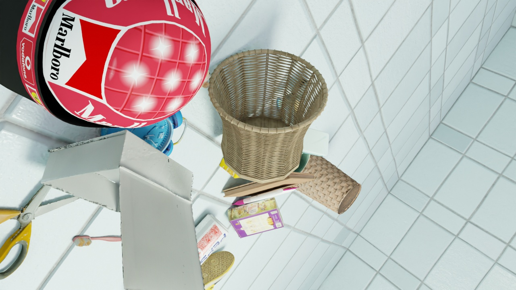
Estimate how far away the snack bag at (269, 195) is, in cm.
105.0
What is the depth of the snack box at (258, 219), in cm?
111.9
